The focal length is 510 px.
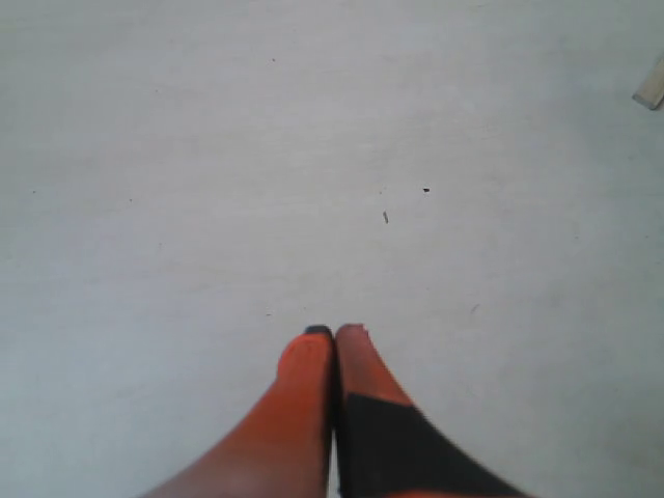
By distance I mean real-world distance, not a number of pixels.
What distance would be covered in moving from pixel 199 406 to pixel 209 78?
0.778 feet

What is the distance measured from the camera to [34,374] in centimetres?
30.5

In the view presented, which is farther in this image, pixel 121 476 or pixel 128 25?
pixel 128 25

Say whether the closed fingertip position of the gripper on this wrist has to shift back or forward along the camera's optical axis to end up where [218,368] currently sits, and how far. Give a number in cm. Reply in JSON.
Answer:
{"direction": "forward", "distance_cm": 18.9}

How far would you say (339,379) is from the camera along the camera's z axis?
9.6 cm

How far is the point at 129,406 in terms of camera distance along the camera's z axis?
29.9cm

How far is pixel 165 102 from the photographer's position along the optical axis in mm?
382

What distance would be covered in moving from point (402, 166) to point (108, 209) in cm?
20.5

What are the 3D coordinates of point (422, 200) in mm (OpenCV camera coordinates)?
(65, -18, 356)

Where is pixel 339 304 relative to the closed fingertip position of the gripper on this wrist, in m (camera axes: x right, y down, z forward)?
(0.004, 0.018, 0.206)

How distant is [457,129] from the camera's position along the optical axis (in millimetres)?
380

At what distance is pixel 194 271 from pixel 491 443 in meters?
0.207

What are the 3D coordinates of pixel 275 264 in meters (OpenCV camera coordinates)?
(-0.036, 0.025, 0.335)

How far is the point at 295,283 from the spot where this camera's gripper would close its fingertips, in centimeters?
21.2

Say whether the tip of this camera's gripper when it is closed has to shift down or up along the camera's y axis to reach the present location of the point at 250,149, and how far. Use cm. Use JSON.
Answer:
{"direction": "up", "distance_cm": 8.7}

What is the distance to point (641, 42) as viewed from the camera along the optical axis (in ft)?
1.363

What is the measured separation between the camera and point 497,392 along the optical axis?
0.307m

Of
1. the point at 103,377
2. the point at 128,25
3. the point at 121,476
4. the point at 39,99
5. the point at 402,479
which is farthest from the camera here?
the point at 128,25

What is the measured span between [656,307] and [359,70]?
263 mm

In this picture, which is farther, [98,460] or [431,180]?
[431,180]

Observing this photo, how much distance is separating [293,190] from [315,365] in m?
0.268

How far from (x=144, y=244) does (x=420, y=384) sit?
198mm

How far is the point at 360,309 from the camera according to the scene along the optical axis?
32.5 cm

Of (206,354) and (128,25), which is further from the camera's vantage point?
(128,25)

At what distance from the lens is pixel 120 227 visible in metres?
0.342

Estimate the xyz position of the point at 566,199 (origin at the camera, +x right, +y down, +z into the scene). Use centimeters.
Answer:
(16.5, -1.8, 35.8)

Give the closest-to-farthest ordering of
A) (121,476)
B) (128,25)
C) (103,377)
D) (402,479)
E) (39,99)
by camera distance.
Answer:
(402,479)
(121,476)
(103,377)
(39,99)
(128,25)
